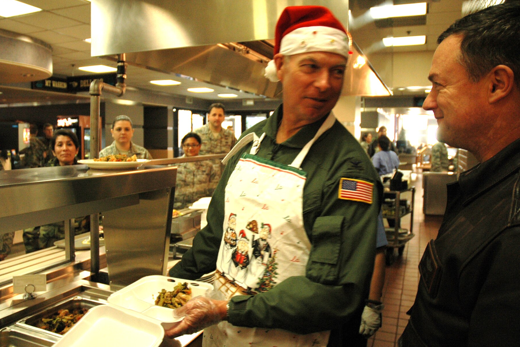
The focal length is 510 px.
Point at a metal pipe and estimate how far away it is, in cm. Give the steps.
Position in the image: (96, 141)
Edges: (96, 280), (118, 55)
Size in pixels = √((118 − 96)² + (280 − 55)²) = 226 px
Actual size ≈ 86.6 cm
Depth = focal length × actual size ÷ size in pixels = 510 × 86.6 ÷ 226 = 195.4 cm
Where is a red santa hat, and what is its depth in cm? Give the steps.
Position in the image: (307, 34)
Edges: (273, 47), (342, 25)
Size in pixels = √((342 − 273)² + (47 − 25)²) = 72 px
Actual size ≈ 19.0 cm
Depth = focal length × actual size ÷ size in pixels = 510 × 19.0 ÷ 72 = 134.6 cm
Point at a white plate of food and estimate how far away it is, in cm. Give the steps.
Position in the image: (114, 162)
Edges: (78, 162), (148, 160)
Size in pixels = √((148 − 78)² + (162 − 160)²) = 70 px
Actual size ≈ 23.0 cm
Depth = focal length × actual size ÷ size in pixels = 510 × 23.0 ÷ 70 = 167.6 cm
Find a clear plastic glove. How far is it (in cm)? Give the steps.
Position in the image: (197, 315)
Edges: (165, 331), (226, 301)
Size in pixels = √((226 − 165)² + (331 − 301)²) = 68 px
Actual size ≈ 17.0 cm
Depth = focal length × actual size ÷ size in pixels = 510 × 17.0 ÷ 68 = 127.5 cm
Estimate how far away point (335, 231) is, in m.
1.188
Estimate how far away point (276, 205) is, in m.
1.300
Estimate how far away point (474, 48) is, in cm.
102.6
